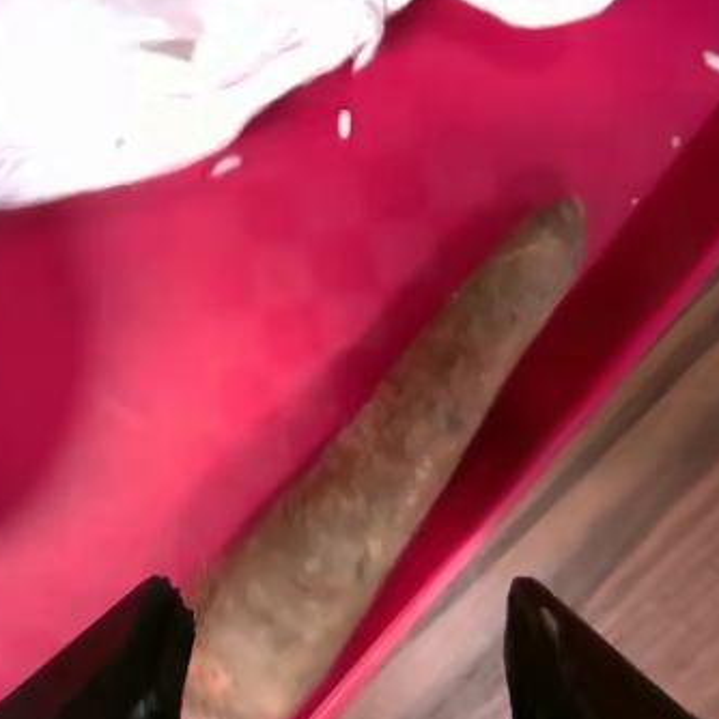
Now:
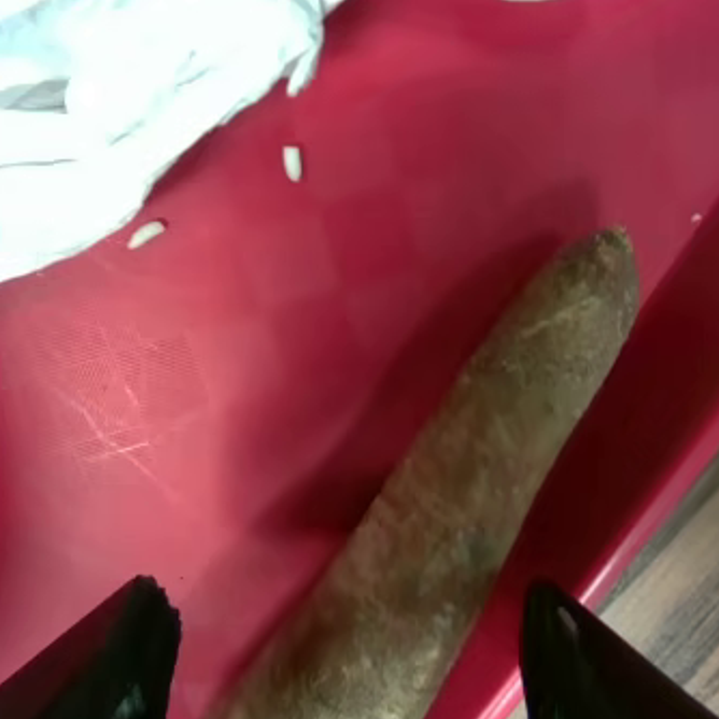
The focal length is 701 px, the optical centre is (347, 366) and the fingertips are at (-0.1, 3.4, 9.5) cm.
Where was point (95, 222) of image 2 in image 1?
[198, 146]
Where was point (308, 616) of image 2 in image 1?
[318, 467]
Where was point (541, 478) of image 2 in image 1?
[505, 374]
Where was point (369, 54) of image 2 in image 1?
[411, 55]
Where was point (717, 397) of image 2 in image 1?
[637, 324]
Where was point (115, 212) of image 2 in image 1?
[214, 139]
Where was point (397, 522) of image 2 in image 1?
[394, 396]
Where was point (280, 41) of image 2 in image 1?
[355, 30]
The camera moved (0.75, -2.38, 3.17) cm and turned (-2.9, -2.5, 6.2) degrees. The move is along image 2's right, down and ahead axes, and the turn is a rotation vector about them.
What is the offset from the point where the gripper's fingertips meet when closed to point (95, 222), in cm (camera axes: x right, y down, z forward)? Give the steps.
Match in image 1: (198, 146)
Lens distortion: small
Without the rotation = (198, 146) rotated by (2.9, 2.5, -6.2) degrees = (203, 125)
Disparity in x = 203 - 95 = 108 px
Pixels from centre = 203 - 347 = -144 px
Depth = (focal length * move right - pixels from centre * move ahead) / disparity = (701 * 0.75 - (-144) * 3.17) / 108 = (525.75 - (-456.48)) / 108 = 982.23 / 108 = 9.1 cm
Right of the camera = (x - centre x) * depth / focal length = (95 - 347) * 9.1 / 701 = -3.3 cm
Down from the camera = (y - centre y) * depth / focal length = (222 - 366) * 9.1 / 701 = -1.9 cm
From the fingertips = (right, down, depth) - fingertips = (-3.3, -1.9, 9.1) - (-0.1, 3.4, 9.5) = (-3.2, -5.3, -0.4) cm
Between the fingers? no
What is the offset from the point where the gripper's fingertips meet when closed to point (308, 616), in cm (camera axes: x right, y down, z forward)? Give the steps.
Match in image 1: (318, 467)
Lens distortion: small
Without the rotation = (318, 467) rotated by (2.9, 2.5, -6.2) degrees = (358, 432)
Disparity in y = 432 - 616 = -184 px
Pixels from centre = 432 - 366 = 66 px
Depth = (focal length * move down - pixels from centre * move ahead) / disparity = (701 * (-2.38) - 66 * 3.17) / (-184) = (-1668.38 - 209.22) / (-184) = -1877.6 / (-184) = 10.2 cm
Right of the camera = (x - centre x) * depth / focal length = (308 - 347) * 10.2 / 701 = -0.6 cm
Down from the camera = (y - centre y) * depth / focal length = (616 - 366) * 10.2 / 701 = 3.6 cm
From the fingertips = (right, down, depth) - fingertips = (-0.6, 3.6, 10.2) - (-0.1, 3.4, 9.5) = (-0.5, 0.2, 0.7) cm
Between the fingers? yes
